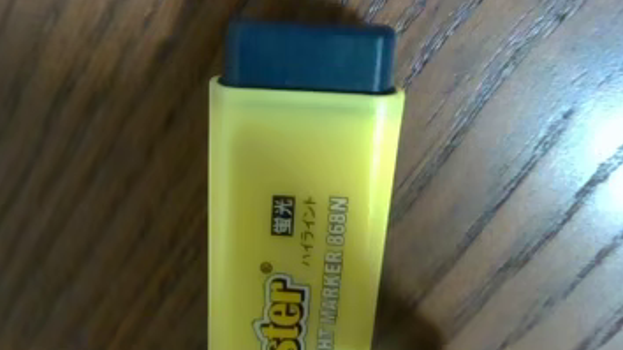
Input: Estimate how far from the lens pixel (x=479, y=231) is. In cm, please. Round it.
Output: 9 centimetres
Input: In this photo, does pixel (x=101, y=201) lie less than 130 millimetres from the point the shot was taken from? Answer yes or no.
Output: yes
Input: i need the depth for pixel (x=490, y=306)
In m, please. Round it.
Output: 0.10 metres
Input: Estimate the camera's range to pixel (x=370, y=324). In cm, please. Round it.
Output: 9 centimetres
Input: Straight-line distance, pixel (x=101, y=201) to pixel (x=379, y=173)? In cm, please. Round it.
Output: 5 centimetres
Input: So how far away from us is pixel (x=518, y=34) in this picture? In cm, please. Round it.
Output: 8 centimetres
